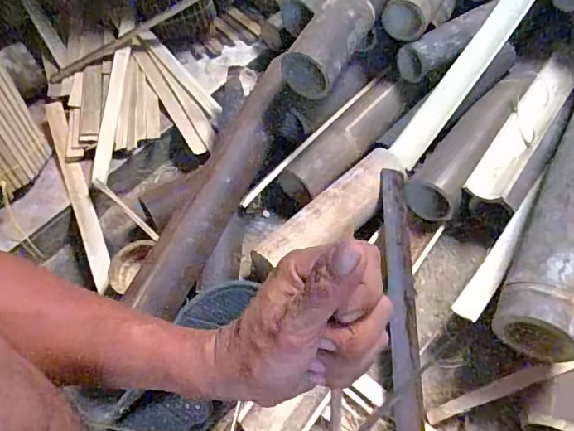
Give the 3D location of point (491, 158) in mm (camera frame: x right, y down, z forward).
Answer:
(284, -79, 679)

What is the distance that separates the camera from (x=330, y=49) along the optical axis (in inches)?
23.12

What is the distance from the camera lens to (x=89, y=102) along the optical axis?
717mm

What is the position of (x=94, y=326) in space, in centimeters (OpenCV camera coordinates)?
(-12.1, 7.0, 30.9)

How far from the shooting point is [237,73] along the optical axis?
0.72 m

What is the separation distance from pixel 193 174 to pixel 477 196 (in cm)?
38.5

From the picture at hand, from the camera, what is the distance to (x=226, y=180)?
2.062ft

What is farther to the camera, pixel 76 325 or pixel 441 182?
pixel 441 182

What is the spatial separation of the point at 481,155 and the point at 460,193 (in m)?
0.07

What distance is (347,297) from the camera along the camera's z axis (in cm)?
26.5

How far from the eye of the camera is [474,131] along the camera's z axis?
72.2 cm

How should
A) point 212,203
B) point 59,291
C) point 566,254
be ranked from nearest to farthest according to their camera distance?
1. point 59,291
2. point 566,254
3. point 212,203

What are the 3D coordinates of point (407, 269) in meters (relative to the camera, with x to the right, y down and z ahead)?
(0.149, 0.067, 0.608)

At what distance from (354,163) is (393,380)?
29.9cm

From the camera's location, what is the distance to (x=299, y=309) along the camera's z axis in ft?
0.86

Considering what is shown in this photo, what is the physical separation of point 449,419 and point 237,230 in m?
0.34

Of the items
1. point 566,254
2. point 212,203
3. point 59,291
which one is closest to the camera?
point 59,291

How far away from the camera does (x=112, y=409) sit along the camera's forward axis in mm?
533

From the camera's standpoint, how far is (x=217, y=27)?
81.5 centimetres

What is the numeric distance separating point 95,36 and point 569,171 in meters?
0.69

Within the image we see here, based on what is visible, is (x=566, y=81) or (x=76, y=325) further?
(x=566, y=81)

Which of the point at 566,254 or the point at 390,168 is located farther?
the point at 390,168

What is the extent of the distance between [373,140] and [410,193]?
110 millimetres
